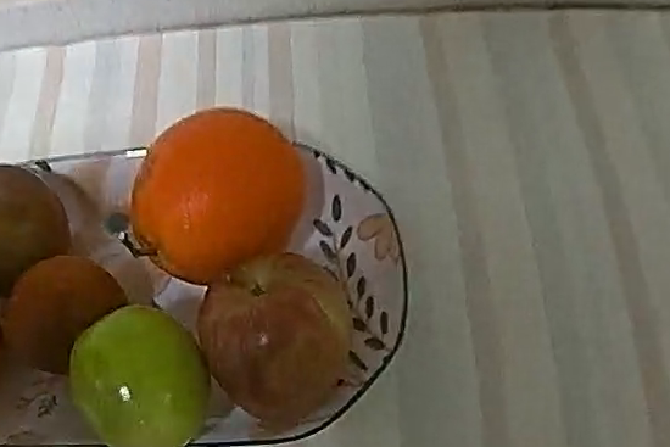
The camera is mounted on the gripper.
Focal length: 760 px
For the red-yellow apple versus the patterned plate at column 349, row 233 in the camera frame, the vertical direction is down.
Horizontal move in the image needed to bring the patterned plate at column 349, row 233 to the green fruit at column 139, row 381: left.
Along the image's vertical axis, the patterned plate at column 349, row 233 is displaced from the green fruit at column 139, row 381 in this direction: up.
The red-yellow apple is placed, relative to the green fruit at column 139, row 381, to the right in this shot.
